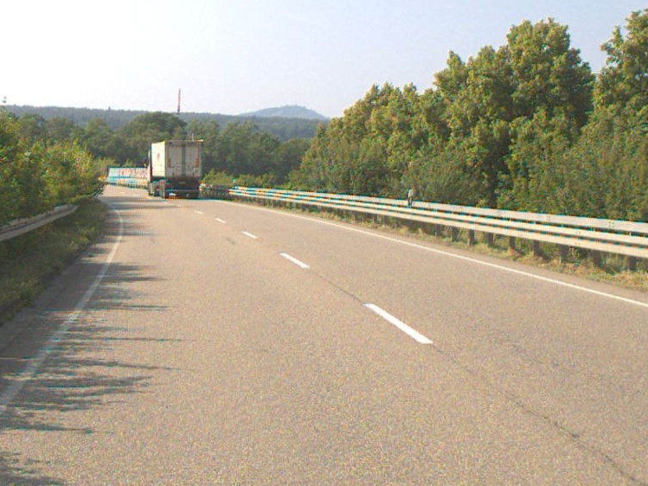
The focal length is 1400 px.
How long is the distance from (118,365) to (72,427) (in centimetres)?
284

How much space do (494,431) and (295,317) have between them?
23.5 ft

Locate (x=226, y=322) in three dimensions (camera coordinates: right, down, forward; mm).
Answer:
(-1067, 821, 15148)

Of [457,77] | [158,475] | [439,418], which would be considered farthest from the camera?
[457,77]

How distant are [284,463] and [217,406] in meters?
1.89

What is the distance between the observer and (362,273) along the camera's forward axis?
22912 millimetres

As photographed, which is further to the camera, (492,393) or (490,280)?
(490,280)

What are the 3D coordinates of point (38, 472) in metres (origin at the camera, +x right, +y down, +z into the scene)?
(-1.50, 1.15, 7.33)

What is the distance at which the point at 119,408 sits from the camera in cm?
942

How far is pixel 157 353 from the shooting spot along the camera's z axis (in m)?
12.4

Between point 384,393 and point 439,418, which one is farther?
point 384,393

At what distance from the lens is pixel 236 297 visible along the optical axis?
1839 cm

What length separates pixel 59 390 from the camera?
33.6 ft

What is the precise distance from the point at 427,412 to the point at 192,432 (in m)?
1.75

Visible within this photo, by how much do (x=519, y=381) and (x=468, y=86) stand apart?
179 ft

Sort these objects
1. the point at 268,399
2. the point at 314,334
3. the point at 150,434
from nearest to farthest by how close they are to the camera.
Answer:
the point at 150,434
the point at 268,399
the point at 314,334

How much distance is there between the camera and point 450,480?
23.9 ft

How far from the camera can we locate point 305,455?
26.3 feet

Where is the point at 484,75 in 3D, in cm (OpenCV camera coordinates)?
(709, -708, 6233)

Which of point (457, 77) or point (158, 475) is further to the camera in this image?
point (457, 77)

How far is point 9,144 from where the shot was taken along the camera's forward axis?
22.3 m

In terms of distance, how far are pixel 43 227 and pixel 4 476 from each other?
74.9 ft

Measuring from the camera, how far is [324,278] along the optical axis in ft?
71.7
